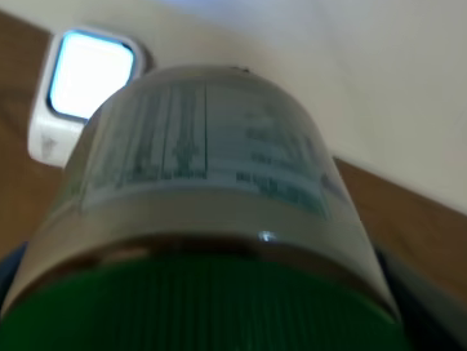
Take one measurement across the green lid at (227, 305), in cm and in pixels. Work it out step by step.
True span: about 5.4 cm
Endpoints: (18, 305), (374, 305)
Span in pixels = 374 - 18 = 356 px
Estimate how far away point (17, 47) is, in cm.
47.7
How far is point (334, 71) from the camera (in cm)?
42.7
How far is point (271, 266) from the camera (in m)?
0.058
